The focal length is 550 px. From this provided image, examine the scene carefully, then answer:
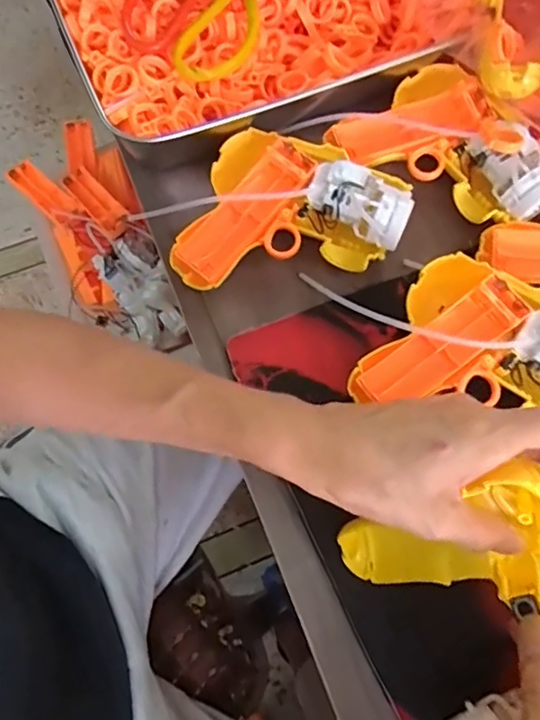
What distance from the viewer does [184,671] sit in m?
0.482

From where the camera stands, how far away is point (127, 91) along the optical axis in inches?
14.28

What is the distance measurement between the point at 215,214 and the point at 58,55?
4.314ft

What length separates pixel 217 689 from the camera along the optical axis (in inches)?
19.05

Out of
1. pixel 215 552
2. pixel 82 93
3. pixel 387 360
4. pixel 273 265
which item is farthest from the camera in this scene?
pixel 82 93

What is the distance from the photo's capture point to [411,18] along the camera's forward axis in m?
0.405

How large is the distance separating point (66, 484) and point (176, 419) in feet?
0.696

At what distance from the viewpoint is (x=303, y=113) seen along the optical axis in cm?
39.8

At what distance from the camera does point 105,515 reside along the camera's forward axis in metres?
0.427

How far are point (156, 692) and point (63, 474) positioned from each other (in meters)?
0.176

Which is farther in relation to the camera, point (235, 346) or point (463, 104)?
point (463, 104)

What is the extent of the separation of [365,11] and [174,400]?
34.9cm

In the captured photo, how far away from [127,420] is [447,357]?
0.635 feet

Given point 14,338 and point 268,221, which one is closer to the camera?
point 14,338

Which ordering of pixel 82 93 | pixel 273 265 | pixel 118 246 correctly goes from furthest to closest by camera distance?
pixel 82 93
pixel 118 246
pixel 273 265

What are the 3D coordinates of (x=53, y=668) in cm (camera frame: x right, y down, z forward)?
(-11.8, 16.8, 30.5)

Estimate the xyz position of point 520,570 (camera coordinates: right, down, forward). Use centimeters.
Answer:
(12.8, 10.7, 29.2)

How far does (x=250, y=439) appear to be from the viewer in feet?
0.833

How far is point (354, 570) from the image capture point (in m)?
0.317

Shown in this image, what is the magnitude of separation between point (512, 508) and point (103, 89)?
0.362 m

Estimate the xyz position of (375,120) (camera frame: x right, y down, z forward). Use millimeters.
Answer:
(76, -174, 391)

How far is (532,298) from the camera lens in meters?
0.343

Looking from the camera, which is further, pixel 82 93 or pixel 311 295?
pixel 82 93
